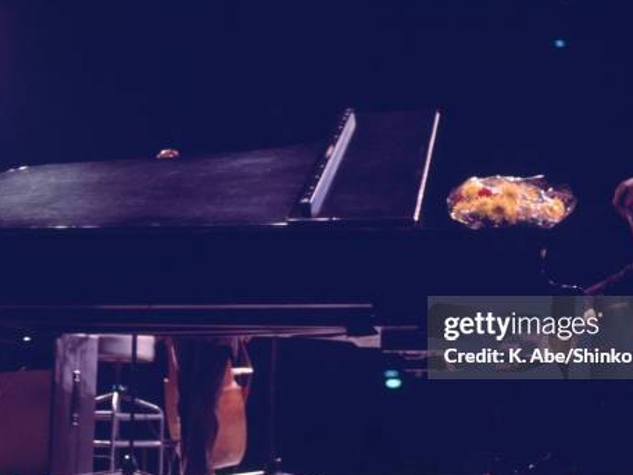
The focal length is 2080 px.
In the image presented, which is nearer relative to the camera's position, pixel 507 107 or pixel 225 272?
pixel 225 272

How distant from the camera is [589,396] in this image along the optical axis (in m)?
6.93

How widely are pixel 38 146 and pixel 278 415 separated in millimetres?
2098

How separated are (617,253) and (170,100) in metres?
3.05

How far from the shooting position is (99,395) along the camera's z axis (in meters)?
10.4

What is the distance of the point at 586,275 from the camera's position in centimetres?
938

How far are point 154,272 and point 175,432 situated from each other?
291 cm

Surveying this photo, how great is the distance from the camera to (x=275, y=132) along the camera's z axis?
11.1 m

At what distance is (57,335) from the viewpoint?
8346 mm

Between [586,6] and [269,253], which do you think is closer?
[269,253]

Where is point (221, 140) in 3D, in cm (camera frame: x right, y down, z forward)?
(-52, -52, 1129)

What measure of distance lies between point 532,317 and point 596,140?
381 centimetres

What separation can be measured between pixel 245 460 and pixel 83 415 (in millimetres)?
2543

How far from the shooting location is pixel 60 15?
11333 millimetres

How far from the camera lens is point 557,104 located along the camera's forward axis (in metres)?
10.4

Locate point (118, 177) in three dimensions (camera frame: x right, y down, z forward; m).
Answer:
(-0.77, -0.24, 8.14)

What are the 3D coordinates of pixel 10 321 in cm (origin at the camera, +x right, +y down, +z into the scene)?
(-110, 30, 749)

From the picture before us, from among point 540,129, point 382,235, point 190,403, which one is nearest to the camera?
point 382,235

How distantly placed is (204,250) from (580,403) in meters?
1.36

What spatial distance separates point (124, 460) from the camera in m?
9.41

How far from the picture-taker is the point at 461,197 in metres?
7.02

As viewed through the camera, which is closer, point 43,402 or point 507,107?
point 43,402

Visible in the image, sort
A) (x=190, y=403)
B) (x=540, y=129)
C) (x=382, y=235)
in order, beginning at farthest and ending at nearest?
(x=540, y=129) → (x=190, y=403) → (x=382, y=235)
